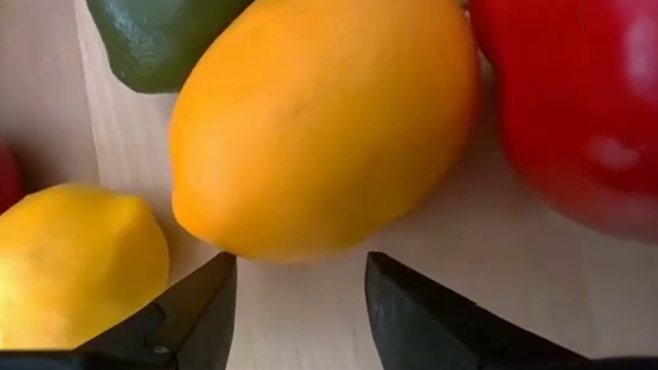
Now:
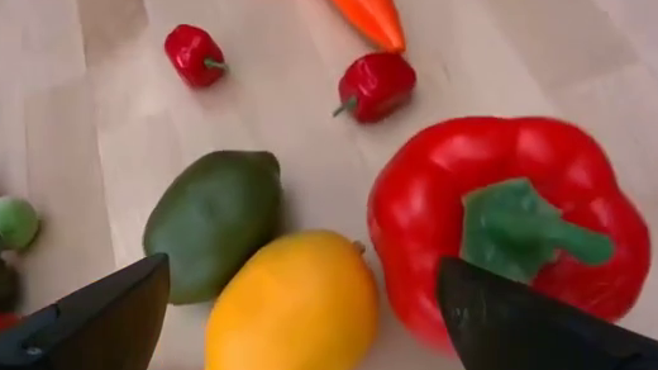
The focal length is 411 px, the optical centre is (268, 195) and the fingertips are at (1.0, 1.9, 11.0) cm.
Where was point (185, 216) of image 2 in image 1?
out of view
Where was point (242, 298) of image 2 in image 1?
[233, 62]
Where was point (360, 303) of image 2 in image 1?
[450, 77]
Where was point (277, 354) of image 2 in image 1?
[285, 158]
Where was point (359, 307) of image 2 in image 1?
[448, 84]
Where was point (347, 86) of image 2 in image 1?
out of view
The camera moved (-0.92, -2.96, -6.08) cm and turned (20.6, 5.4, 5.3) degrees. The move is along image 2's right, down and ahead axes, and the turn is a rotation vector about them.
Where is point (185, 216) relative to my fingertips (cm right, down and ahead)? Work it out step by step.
In image 1: out of view, so can't triangulate
Depth by eye ≈ 17.2 cm
Right of the camera = (x − centre x) × depth / focal length = (185 − 268) × 17.2 / 411 = -3.5 cm
Down from the camera = (y − centre y) × depth / focal length = (216 − 195) × 17.2 / 411 = 0.9 cm
Offset = (right, down, depth) − fingertips = (-3.5, 0.9, 17.2) − (1.0, 1.9, 11.0) = (-4.5, -1.0, 6.2) cm
Would closing now pinch that exact spot? no
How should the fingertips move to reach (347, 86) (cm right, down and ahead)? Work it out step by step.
In image 1: out of view, so can't triangulate
Depth by eye ≈ 20.7 cm
Right of the camera = (x − centre x) × depth / focal length = (347 − 268) × 20.7 / 411 = 4.0 cm
Down from the camera = (y − centre y) × depth / focal length = (86 − 195) × 20.7 / 411 = -5.5 cm
Offset = (right, down, depth) − fingertips = (4.0, -5.5, 20.7) − (1.0, 1.9, 11.0) = (3.0, -7.4, 9.7) cm
Would closing now pinch that exact spot? no
